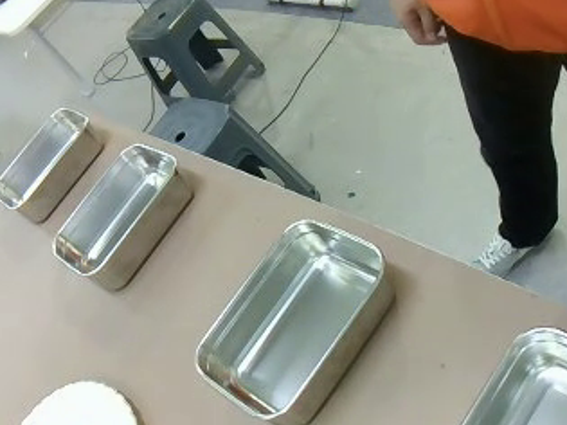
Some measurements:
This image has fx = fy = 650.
Give me the longest visible dimension of the container at (x=276, y=352). Answer in cm. Tell me briefly.
Estimated 19.0 centimeters.
